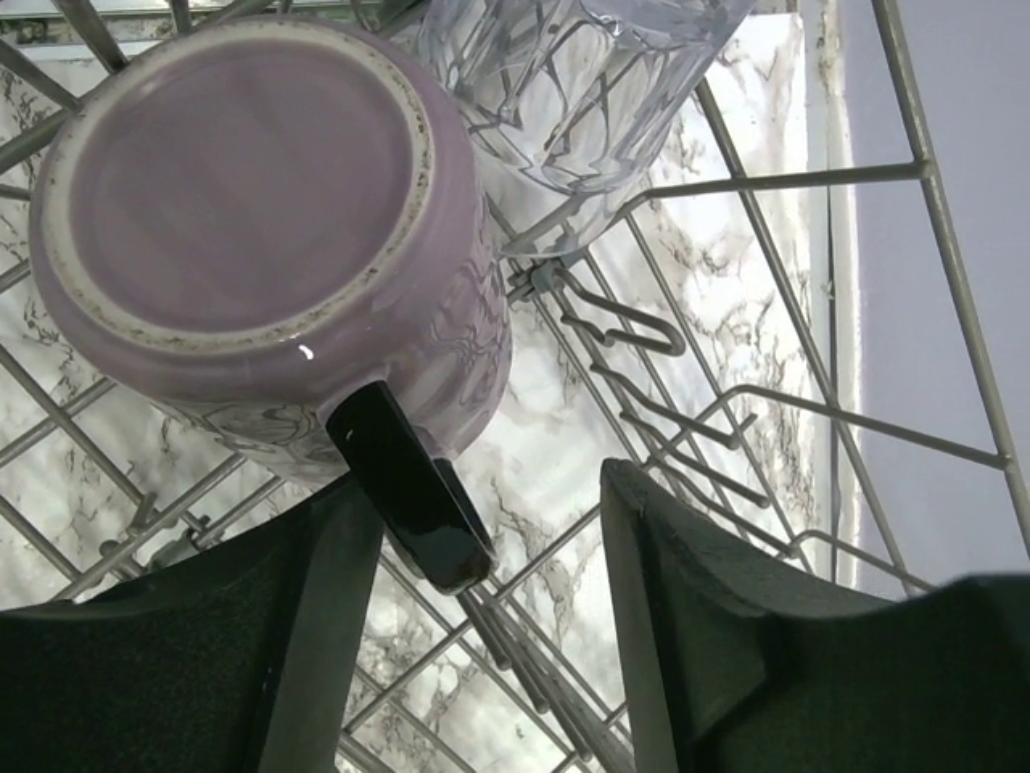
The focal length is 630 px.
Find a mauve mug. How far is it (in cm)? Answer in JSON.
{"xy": [263, 250], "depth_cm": 11.0}
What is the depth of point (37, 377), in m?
0.23
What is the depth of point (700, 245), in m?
0.34
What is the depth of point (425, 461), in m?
0.12
